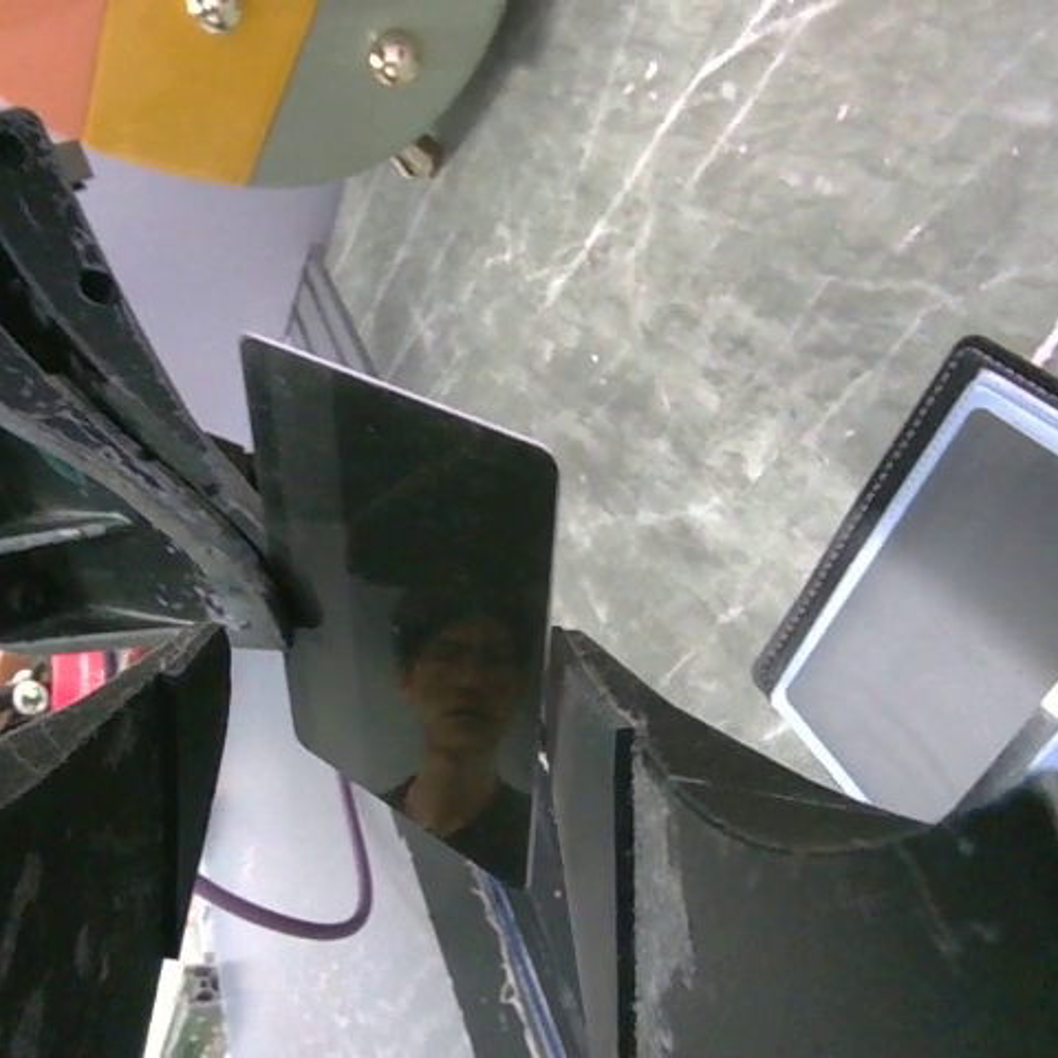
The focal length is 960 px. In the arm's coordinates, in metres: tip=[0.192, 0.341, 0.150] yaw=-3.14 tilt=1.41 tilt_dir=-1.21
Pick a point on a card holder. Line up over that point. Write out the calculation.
Card holder: pixel (1045, 552)
Going straight down, the gripper lands at: (386, 644)
Gap right in the image ≈ 0.024 m
Gap up in the image ≈ 0.025 m
Image right, in the arm's axes = (cos(yaw), sin(yaw)) = (cos(-3.14), sin(-3.14)) = (-1.000, -0.002)
Image up, in the arm's axes = (-sin(yaw), cos(yaw)) = (0.002, -1.000)
Move = gap right × image right + gap up × image up = 0.024 × (-1.000, -0.002) + 0.025 × (0.002, -1.000) = (-0.024, -0.025) m
Goal = tip + move = (0.192, 0.341) + (-0.024, -0.025) = (0.168, 0.316) m
Length of the move = √((-0.024)² + (-0.025)²) = 0.035 m
Lined up already (within 0.02 m)? 0.035 ≥ 0.02, so no
